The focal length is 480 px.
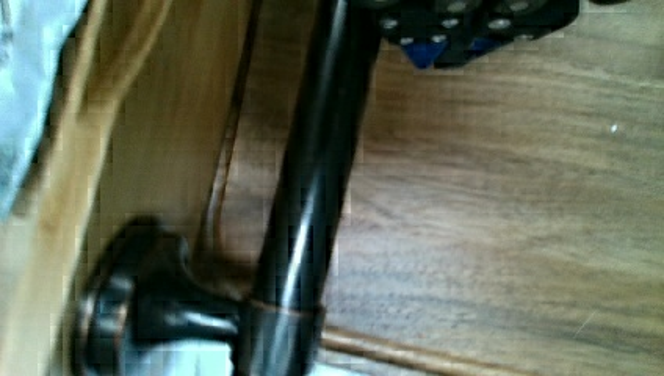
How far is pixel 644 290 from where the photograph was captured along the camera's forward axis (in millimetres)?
205

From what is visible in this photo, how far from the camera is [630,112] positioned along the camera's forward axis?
0.21 meters

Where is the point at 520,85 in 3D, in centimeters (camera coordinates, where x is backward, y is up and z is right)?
(-21.3, 4.3, 8.0)

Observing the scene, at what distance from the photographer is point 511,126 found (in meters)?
0.21

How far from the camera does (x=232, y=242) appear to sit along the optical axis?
0.21 metres

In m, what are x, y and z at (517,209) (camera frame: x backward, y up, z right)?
(-0.209, -0.011, 0.077)

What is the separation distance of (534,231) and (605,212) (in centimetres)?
3.1

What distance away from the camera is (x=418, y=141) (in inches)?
8.36

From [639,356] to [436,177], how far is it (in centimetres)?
11.3

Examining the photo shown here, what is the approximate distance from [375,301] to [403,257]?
22 mm

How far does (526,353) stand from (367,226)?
0.280 ft

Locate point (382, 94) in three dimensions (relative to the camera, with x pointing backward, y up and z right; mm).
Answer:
(-214, 39, 19)

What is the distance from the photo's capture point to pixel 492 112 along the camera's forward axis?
212 millimetres

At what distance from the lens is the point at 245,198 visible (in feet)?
0.70

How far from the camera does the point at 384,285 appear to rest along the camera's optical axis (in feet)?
0.68

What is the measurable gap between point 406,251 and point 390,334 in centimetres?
3.6

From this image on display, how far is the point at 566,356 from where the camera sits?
8.02 inches
